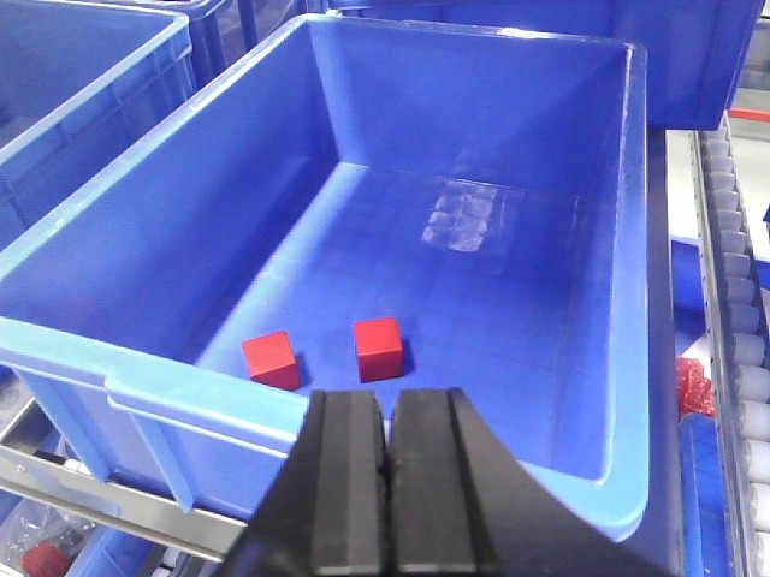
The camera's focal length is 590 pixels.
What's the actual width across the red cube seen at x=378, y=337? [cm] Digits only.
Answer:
3.5
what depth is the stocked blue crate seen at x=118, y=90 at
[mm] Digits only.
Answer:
539
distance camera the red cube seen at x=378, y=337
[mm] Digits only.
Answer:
466
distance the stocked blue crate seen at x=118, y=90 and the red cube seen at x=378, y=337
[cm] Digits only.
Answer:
32.6
